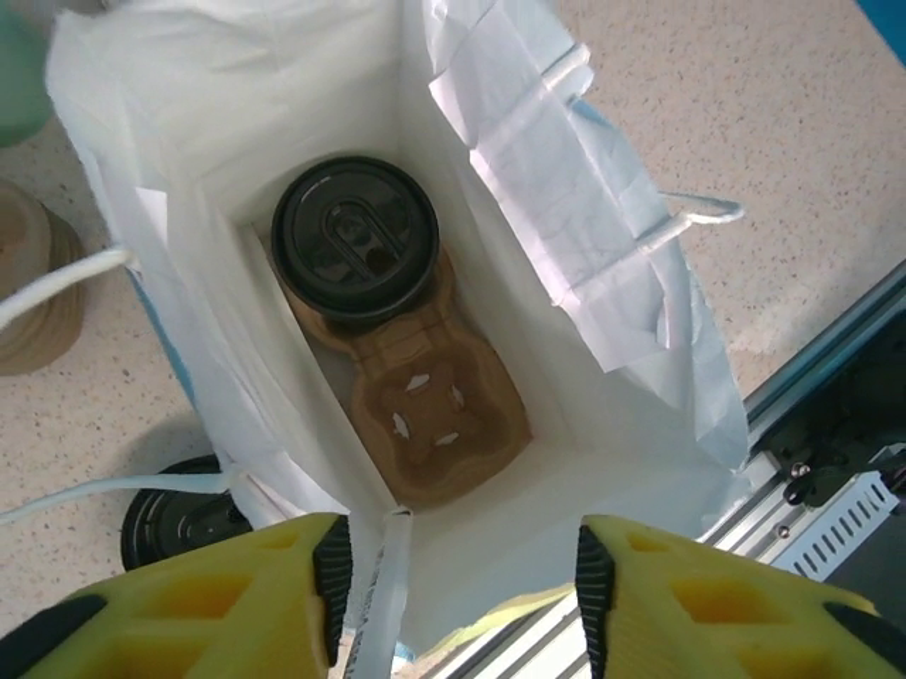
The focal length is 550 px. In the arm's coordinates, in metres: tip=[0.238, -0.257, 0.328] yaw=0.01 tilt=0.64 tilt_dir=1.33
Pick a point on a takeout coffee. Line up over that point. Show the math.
Takeout coffee: at (354, 235)
Where the gripper would land: (384, 449)
Offset right in the picture ~ -0.023 m
Offset up in the picture ~ 0.113 m
Picture right, in the arm's axes = (cos(yaw), sin(yaw)) = (cos(0.01), sin(0.01)) = (1.000, 0.010)
Picture up, in the arm's axes = (-sin(yaw), cos(yaw)) = (-0.010, 1.000)
Move = offset right * picture right + offset up * picture up = -0.023 * (1.000, 0.010) + 0.113 * (-0.010, 1.000) = (-0.024, 0.113) m
Goal = tip + move = (0.238, -0.257) + (-0.024, 0.113) = (0.214, -0.144) m
Distance to move = sqrt((-0.024)**2 + 0.113**2) = 0.116 m
Already lined up (within 0.02 m)? 0.116 >= 0.02, so no
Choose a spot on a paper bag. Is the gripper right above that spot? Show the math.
Paper bag: at (617, 277)
Where the gripper would land: (384, 449)
Offset right in the picture ~ 0.068 m
Offset up in the picture ~ 0.067 m
Picture right, in the arm's axes = (cos(yaw), sin(yaw)) = (cos(0.01), sin(0.01)) = (1.000, 0.010)
Picture up, in the arm's axes = (-sin(yaw), cos(yaw)) = (-0.010, 1.000)
Move = offset right * picture right + offset up * picture up = 0.068 * (1.000, 0.010) + 0.067 * (-0.010, 1.000) = (0.067, 0.068) m
Goal = tip + move = (0.238, -0.257) + (0.067, 0.068) = (0.305, -0.189) m
Distance to move = sqrt(0.067**2 + 0.068**2) = 0.095 m
Lined up (within 0.02 m)? 0.095 >= 0.02, so no
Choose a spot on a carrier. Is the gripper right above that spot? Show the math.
Carrier: at (442, 418)
Where the gripper would land: (384, 449)
Offset right in the picture ~ 0.042 m
Offset up in the picture ~ 0.021 m
Picture right, in the arm's axes = (cos(yaw), sin(yaw)) = (cos(0.01), sin(0.01)) = (1.000, 0.010)
Picture up, in the arm's axes = (-sin(yaw), cos(yaw)) = (-0.010, 1.000)
Move = offset right * picture right + offset up * picture up = 0.042 * (1.000, 0.010) + 0.021 * (-0.010, 1.000) = (0.042, 0.021) m
Goal = tip + move = (0.238, -0.257) + (0.042, 0.021) = (0.280, -0.236) m
Distance to move = sqrt(0.042**2 + 0.021**2) = 0.047 m
Lined up (within 0.02 m)? 0.047 >= 0.02, so no
